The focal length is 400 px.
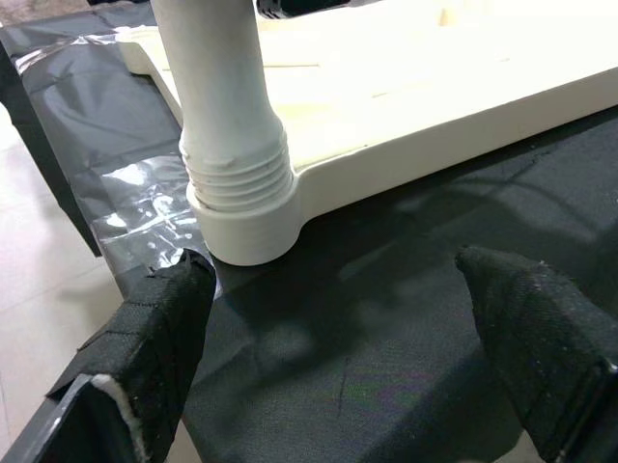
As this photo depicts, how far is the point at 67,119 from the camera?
0.373 metres

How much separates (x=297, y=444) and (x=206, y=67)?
0.148 meters

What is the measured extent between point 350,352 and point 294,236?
2.69 inches

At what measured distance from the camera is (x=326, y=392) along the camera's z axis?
170mm

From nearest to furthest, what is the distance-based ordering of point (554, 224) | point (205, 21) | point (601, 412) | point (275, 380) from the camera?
point (601, 412)
point (205, 21)
point (275, 380)
point (554, 224)

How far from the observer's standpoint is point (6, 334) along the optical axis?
94.0 cm

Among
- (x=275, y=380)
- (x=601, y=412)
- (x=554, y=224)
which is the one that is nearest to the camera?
(x=601, y=412)

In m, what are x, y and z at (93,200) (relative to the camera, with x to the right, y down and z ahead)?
(-0.151, -0.020, 0.269)

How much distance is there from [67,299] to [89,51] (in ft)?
2.492

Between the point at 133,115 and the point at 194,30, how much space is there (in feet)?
0.863

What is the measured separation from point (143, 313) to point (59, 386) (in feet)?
0.054

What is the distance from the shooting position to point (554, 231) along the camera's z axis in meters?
0.231

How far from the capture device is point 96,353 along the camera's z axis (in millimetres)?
63

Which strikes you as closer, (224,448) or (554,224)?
(224,448)

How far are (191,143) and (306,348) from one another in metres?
0.105

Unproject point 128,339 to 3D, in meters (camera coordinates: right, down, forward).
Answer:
(-0.031, 0.018, 0.065)

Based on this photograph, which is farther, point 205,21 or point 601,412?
point 205,21

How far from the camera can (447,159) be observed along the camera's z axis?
10.24 inches

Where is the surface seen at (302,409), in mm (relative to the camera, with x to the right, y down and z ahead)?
(-5, 75, 165)

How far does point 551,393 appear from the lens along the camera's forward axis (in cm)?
6.9

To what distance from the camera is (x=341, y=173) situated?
8.55 inches

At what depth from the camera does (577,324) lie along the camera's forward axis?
0.216 feet

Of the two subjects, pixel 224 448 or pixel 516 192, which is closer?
pixel 224 448
